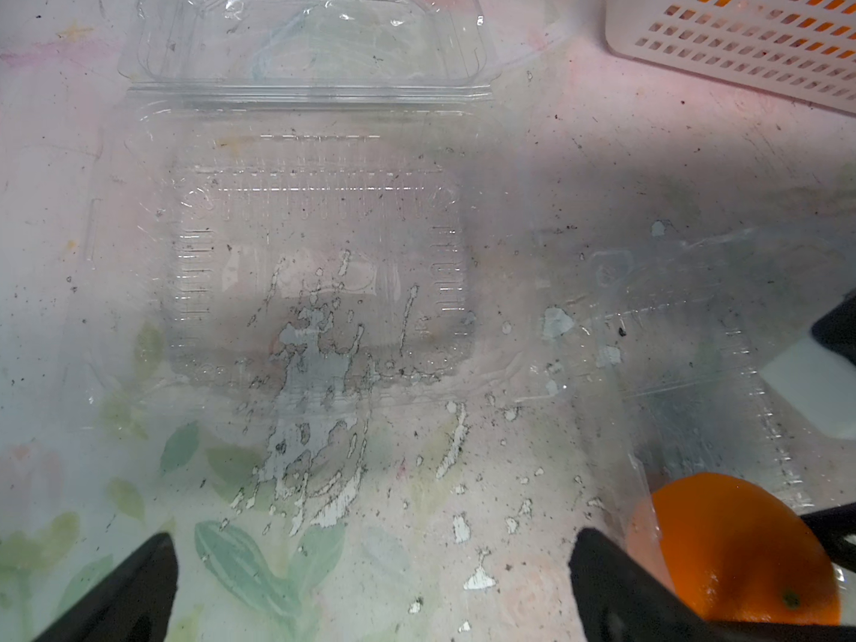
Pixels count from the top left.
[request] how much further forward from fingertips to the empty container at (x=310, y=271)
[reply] It's 16.3 cm.
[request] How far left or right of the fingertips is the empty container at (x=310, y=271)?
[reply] Just about 3.8 cm left.
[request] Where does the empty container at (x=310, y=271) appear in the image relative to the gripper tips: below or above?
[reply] In the image, the empty container at (x=310, y=271) is above the gripper tips.
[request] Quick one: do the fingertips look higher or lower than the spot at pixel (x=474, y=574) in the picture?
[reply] The fingertips are higher in the picture.
